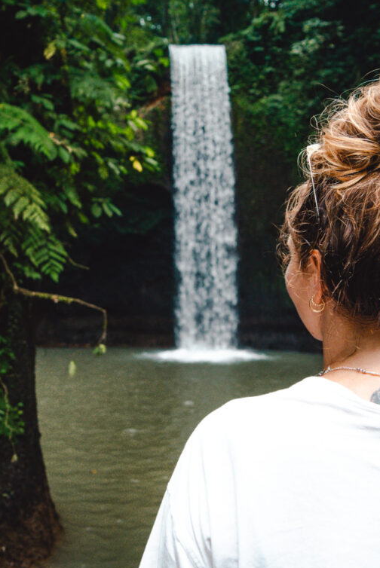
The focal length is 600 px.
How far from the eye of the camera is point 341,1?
15.6m

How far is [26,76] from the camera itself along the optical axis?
3457 mm

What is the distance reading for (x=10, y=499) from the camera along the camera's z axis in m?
3.45

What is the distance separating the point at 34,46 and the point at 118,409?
5340 mm

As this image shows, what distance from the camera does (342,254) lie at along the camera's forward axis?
92cm

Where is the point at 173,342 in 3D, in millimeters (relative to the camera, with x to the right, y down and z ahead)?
(-432, 1480, 15068)

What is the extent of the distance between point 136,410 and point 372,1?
12871 millimetres

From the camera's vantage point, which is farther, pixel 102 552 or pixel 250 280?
pixel 250 280

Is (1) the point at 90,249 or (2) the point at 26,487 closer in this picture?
(2) the point at 26,487

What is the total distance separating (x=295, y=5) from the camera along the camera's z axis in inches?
629

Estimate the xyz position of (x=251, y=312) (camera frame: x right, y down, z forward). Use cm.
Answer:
(154, 71, 1498)

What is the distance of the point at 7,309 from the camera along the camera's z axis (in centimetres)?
351

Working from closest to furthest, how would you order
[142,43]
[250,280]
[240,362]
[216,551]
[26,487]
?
[216,551]
[26,487]
[240,362]
[250,280]
[142,43]

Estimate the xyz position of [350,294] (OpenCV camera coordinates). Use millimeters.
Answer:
(250, 16, 934)

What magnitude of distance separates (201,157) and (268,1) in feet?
34.1

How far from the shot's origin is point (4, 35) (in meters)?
3.55

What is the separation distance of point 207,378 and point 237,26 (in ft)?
56.0

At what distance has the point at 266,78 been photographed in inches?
633

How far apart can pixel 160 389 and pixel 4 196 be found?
6516 millimetres

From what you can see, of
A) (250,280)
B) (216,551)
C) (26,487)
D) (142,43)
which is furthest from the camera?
(142,43)

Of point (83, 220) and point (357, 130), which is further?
point (83, 220)

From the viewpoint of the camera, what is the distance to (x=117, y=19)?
4.96m

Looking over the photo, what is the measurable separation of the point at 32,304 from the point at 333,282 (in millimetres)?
3104
